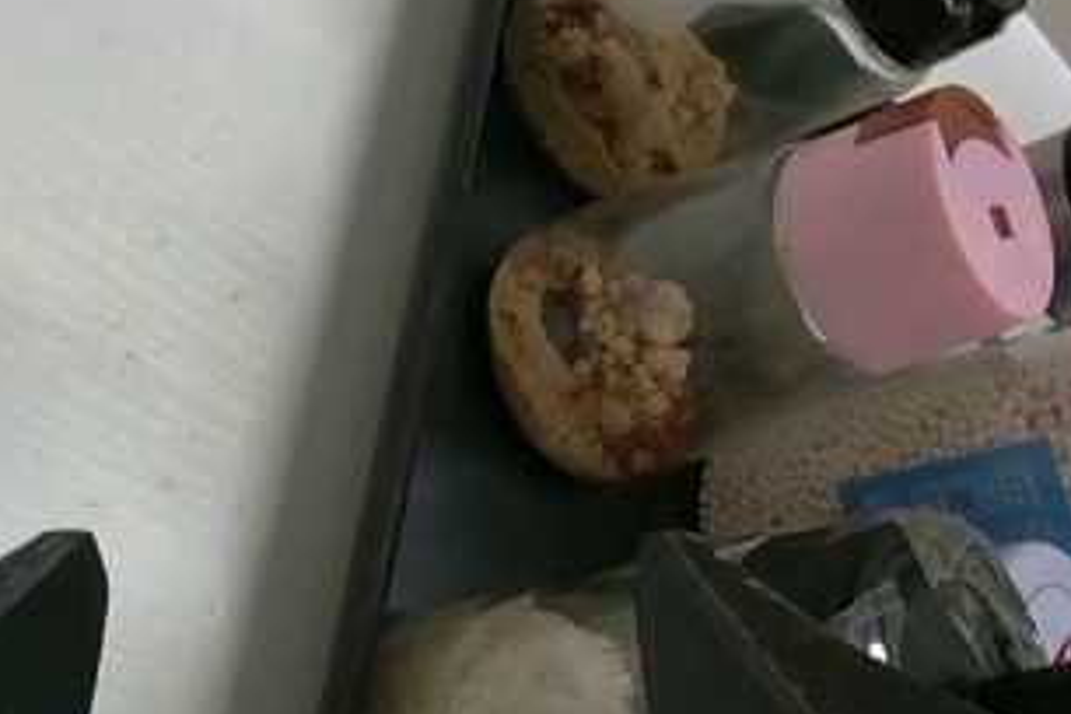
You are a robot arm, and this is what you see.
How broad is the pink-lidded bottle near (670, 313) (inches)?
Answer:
2 inches
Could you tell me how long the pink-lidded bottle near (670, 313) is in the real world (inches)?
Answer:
4 inches
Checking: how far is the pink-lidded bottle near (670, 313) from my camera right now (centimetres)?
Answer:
28 centimetres
